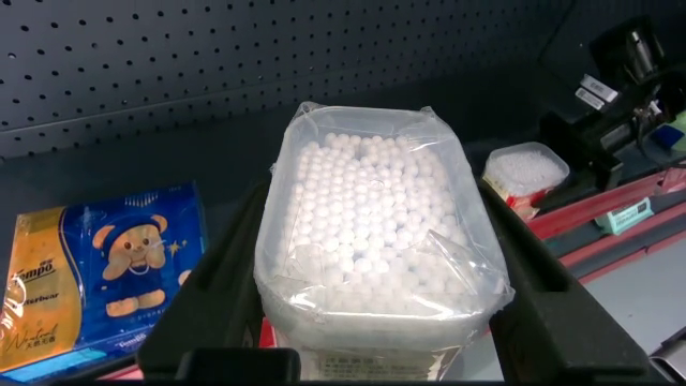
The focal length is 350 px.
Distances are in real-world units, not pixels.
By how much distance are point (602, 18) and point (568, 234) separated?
42.1 cm

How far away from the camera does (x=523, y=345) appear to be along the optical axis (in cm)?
8.5

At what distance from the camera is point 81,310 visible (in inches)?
11.28

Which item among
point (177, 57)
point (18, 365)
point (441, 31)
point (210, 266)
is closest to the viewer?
point (210, 266)

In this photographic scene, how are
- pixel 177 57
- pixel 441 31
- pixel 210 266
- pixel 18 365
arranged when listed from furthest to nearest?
pixel 441 31 → pixel 177 57 → pixel 18 365 → pixel 210 266

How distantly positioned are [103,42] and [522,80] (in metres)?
0.653

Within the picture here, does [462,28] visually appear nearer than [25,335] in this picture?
No

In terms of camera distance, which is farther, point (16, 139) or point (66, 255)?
point (16, 139)

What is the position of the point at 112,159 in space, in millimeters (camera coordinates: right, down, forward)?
(-297, -50, 453)

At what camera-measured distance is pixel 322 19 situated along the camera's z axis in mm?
461

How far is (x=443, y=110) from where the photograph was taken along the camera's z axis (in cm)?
57.6

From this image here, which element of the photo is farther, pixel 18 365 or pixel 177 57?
pixel 177 57

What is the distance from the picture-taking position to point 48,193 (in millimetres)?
414

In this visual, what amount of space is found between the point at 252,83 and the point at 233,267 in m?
0.444

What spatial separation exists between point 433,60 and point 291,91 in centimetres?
25.0

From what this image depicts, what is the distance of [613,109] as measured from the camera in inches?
15.99

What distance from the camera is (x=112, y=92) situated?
1.403ft

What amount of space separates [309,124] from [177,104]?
1.337ft

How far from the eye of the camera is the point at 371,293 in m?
0.090

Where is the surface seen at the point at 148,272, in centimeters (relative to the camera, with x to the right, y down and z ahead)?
(-17.1, 6.5, 30.9)

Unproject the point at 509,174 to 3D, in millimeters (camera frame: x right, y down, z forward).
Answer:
(192, -28, 408)

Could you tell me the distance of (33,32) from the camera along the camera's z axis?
0.356 metres

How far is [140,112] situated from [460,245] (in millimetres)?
483
